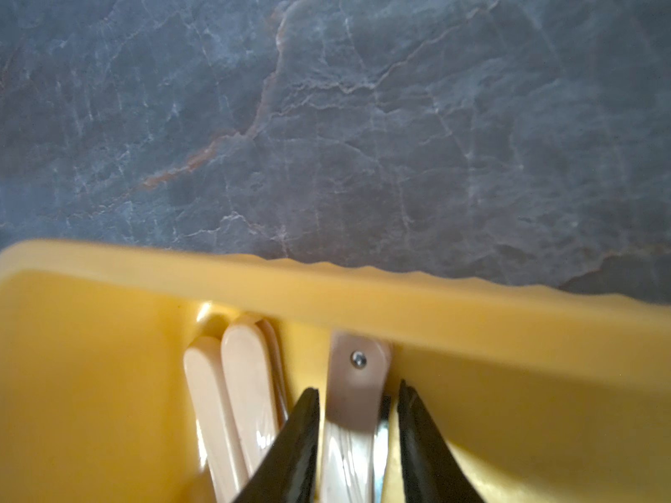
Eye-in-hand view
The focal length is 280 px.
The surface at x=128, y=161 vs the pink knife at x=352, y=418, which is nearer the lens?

The pink knife at x=352, y=418

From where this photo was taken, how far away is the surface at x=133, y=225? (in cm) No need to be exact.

15 cm

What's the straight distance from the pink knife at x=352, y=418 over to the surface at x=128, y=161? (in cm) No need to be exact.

16 cm

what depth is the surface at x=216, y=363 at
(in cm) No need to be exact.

12 cm

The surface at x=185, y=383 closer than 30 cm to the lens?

Yes

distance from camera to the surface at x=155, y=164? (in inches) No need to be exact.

6 in

